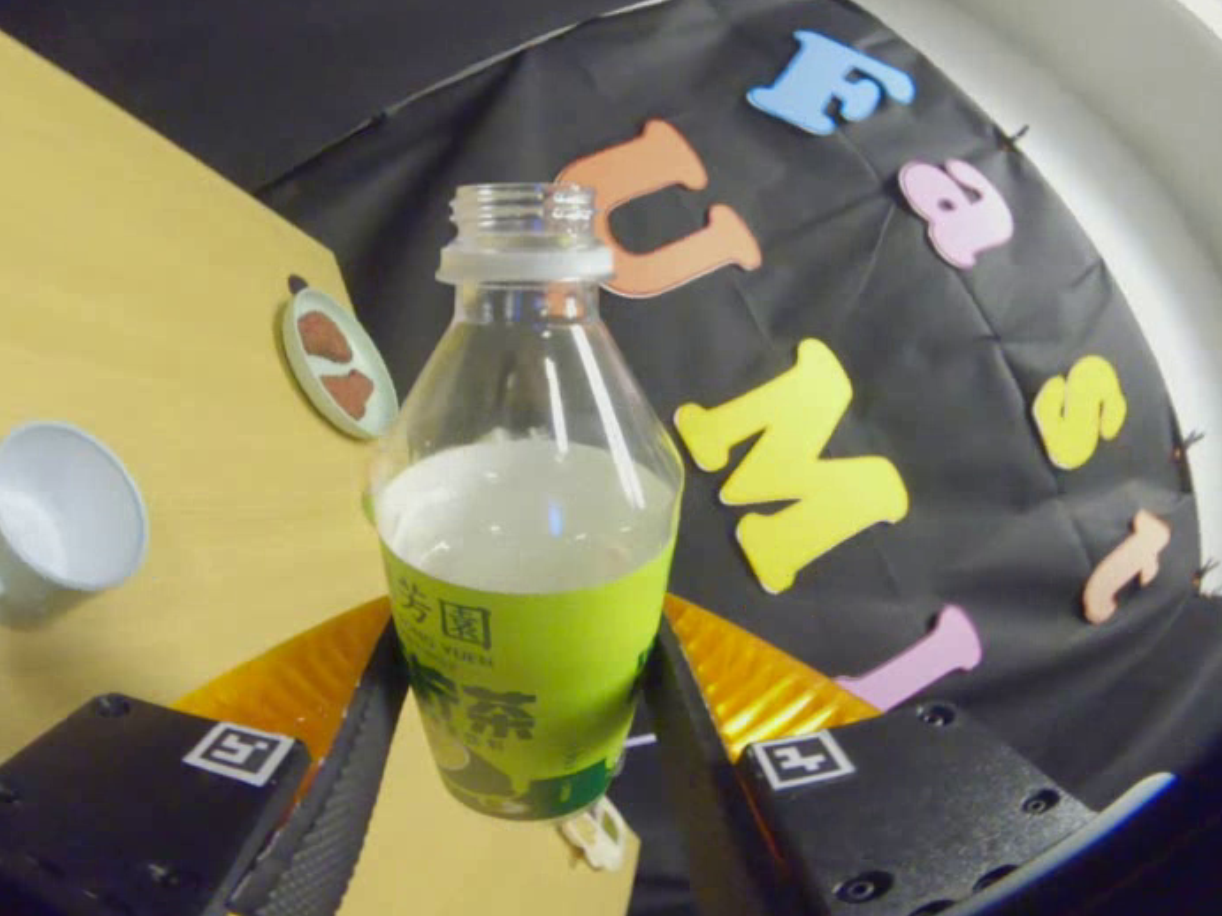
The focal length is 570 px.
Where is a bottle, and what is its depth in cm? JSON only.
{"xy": [524, 467], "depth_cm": 9.6}
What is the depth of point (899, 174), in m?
0.79
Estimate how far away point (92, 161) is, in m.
0.39
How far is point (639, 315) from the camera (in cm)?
80.0
